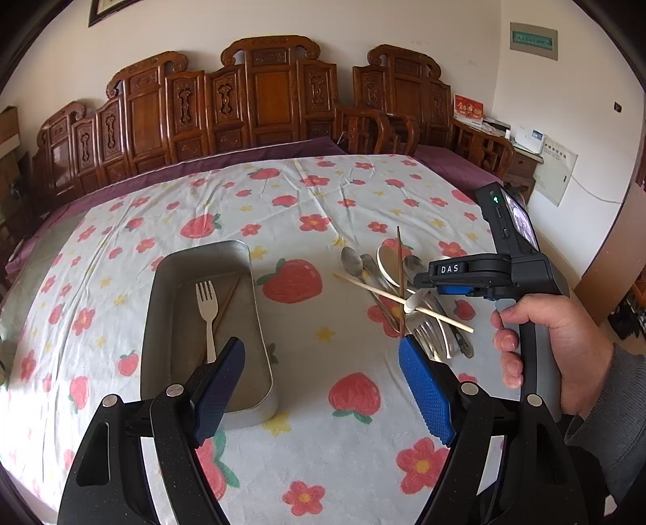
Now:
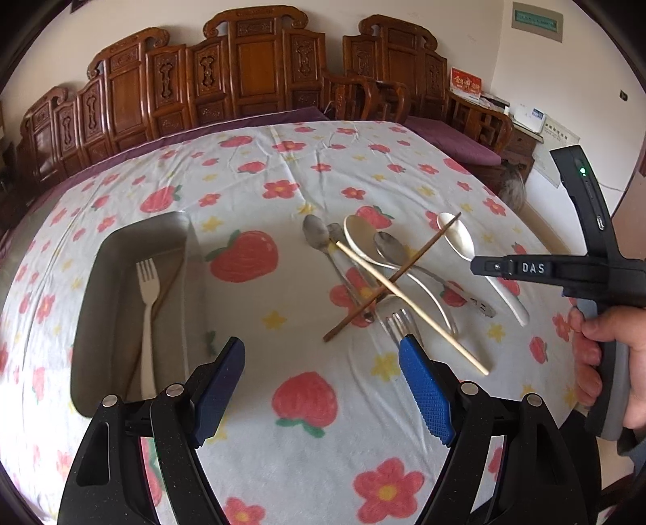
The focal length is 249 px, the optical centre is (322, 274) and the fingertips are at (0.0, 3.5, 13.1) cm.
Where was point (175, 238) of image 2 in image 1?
[230, 264]
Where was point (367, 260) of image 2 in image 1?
[394, 284]
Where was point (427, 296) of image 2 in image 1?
[443, 312]
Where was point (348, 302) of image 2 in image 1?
[383, 318]
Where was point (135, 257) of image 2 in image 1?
[188, 279]
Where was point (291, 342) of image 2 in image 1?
[340, 350]
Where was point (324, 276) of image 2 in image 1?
[361, 298]
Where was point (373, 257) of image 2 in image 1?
[398, 282]
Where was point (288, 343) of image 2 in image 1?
[337, 351]
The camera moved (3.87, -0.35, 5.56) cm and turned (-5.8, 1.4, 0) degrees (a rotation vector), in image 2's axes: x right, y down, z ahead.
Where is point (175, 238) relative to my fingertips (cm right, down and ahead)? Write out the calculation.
In image 1: (230, 264)
Lens distortion: too large to triangulate
Depth by eye ≈ 25.2 cm
Right of the camera ≈ -17.1 cm
Down from the camera ≈ -4.2 cm
From the fingertips = (right, down, depth) - fingertips = (-17.1, -4.2, 25.2) - (0.0, 3.5, 13.1) = (-17.1, -7.7, 12.1) cm
Would closing now pinch that exact spot? no
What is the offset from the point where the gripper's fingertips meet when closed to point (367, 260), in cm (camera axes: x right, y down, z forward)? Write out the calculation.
In image 1: (394, 284)
Lens distortion: too large to triangulate
Depth by eye ≈ 25.1 cm
Right of the camera = (x - centre x) · depth / focal length = (367 - 322) · 25.1 / 249 = 4.5 cm
Down from the camera = (y - centre y) · depth / focal length = (260 - 274) · 25.1 / 249 = -1.4 cm
From the fingertips = (right, down, depth) - fingertips = (4.5, -1.4, 25.1) - (0.0, 3.5, 13.1) = (4.5, -4.9, 12.0) cm
Would closing now pinch that exact spot? no
